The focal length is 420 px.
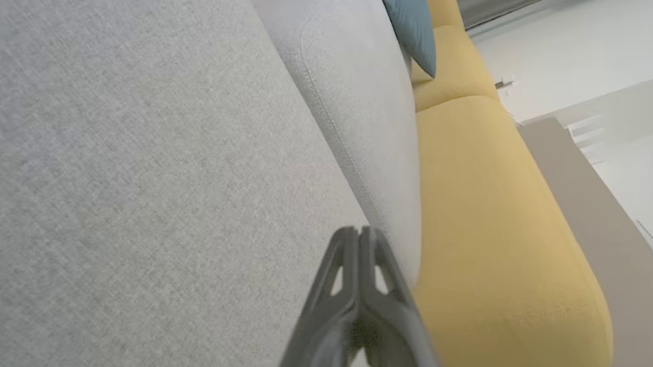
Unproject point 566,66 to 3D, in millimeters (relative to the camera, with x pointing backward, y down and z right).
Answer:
(-2200, -629, 1289)

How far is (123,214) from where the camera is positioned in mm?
188

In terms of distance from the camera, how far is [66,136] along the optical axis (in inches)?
6.93

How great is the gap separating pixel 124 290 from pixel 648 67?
7.700 ft

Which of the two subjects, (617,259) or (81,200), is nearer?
(81,200)

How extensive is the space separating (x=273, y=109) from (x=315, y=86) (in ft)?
0.931

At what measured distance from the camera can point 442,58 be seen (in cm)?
211.7

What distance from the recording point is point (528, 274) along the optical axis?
0.807 metres

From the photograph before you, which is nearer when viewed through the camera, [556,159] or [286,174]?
[286,174]

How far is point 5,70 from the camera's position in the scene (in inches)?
6.42

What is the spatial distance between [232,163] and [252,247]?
5.5 cm

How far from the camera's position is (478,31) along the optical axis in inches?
134.25

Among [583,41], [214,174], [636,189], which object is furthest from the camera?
[583,41]

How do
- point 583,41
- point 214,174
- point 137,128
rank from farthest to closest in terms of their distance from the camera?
1. point 583,41
2. point 214,174
3. point 137,128

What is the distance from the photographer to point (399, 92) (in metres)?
1.140

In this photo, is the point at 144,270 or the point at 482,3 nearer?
the point at 144,270

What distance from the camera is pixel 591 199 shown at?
53.10 inches

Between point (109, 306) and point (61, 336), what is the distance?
21mm

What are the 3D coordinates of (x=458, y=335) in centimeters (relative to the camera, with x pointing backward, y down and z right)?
(-79.8, 29.8, 25.8)

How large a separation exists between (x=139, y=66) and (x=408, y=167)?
799mm

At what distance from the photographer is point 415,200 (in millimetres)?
976

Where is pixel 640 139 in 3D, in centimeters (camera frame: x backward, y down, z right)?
(-184.2, -20.7, 144.6)

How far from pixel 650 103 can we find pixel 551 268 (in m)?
1.497
